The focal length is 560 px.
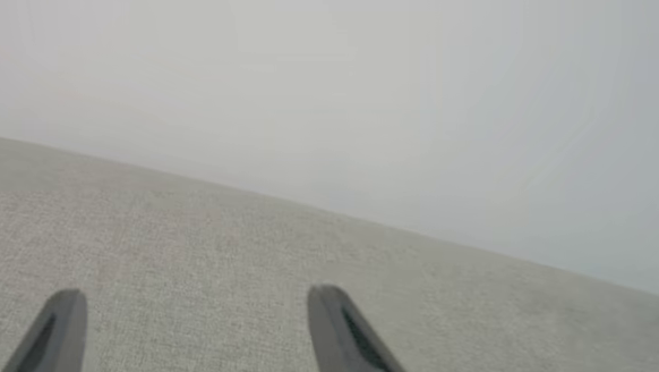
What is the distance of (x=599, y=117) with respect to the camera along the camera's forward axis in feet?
2.284

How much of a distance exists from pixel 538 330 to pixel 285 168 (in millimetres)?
357

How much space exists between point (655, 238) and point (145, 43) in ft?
2.159

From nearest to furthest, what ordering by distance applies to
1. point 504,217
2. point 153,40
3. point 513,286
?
1. point 513,286
2. point 153,40
3. point 504,217

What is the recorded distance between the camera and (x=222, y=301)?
1.046ft

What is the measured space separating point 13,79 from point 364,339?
24.76 inches

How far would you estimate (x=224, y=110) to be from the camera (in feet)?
2.068

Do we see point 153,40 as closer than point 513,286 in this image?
No

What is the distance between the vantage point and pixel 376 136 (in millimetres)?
670

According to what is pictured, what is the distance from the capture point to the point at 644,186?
0.743 metres

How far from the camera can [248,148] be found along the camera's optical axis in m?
0.653

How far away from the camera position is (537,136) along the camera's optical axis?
0.697 metres

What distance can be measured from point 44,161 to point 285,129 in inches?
11.45

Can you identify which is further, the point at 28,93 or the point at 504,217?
the point at 504,217

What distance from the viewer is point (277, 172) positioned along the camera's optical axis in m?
0.671

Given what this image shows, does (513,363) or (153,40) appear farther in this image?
(153,40)

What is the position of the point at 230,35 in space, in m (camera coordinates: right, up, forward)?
(-0.106, 0.162, 0.598)

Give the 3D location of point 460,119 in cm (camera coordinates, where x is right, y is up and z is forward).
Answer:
(14.1, 7.4, 67.5)

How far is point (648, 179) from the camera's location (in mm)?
739

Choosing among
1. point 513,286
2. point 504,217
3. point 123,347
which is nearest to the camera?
point 123,347

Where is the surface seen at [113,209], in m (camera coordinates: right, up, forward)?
(-0.155, -0.015, 0.384)

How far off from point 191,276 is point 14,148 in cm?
23.0

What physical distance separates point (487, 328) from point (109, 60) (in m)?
0.461
